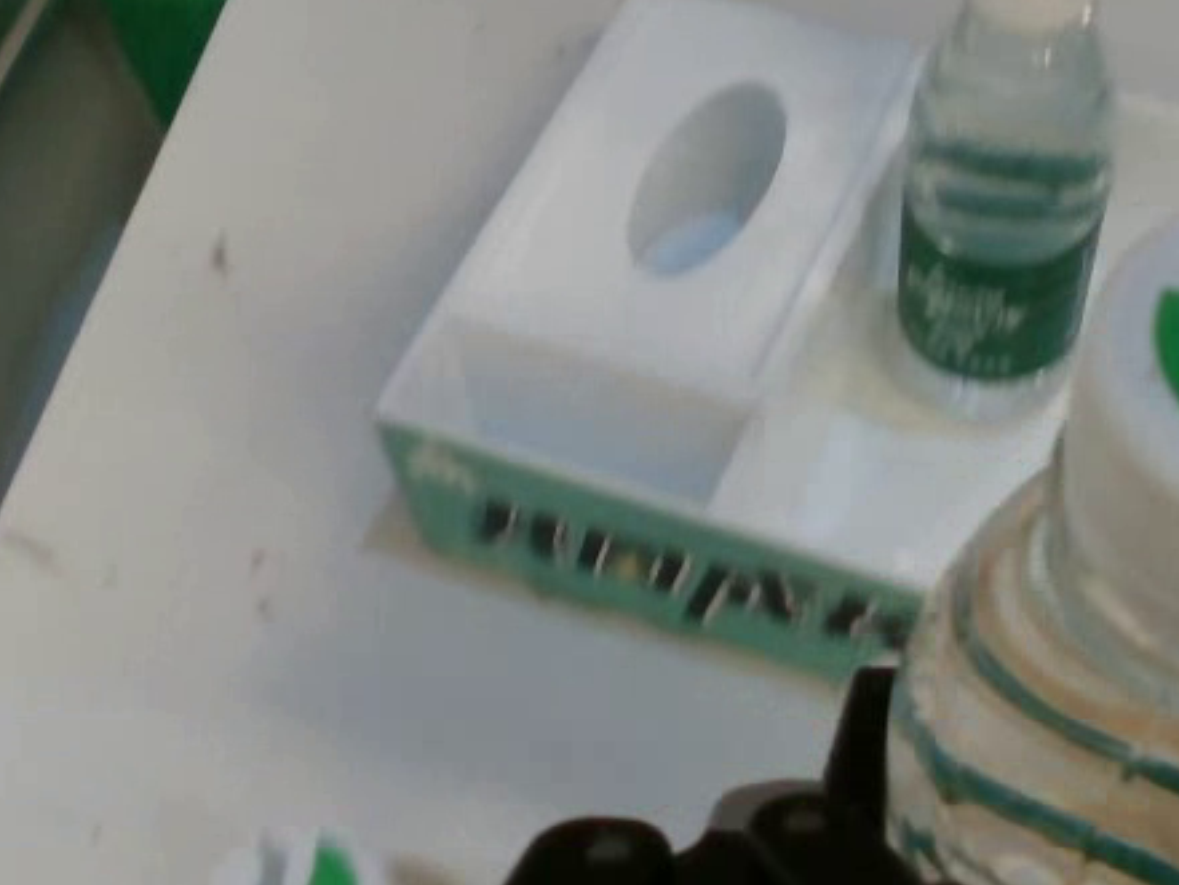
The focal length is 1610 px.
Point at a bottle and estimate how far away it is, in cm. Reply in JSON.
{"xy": [1006, 180], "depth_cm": 43.9}
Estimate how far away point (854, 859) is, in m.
0.13
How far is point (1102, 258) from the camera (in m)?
0.58
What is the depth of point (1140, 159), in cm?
53.7
